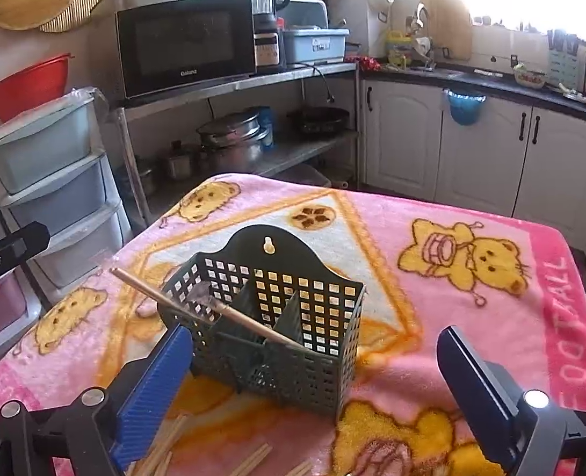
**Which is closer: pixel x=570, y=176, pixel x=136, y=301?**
pixel x=136, y=301

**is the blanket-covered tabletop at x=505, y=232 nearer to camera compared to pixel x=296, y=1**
yes

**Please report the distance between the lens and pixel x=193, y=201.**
717mm

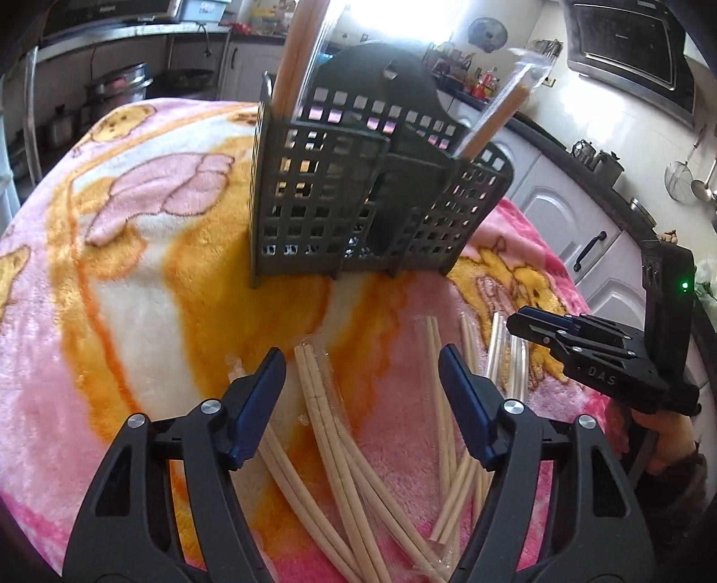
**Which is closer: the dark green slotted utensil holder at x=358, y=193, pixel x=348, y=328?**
the dark green slotted utensil holder at x=358, y=193

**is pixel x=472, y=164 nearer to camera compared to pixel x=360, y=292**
yes

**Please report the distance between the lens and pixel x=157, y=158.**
234mm

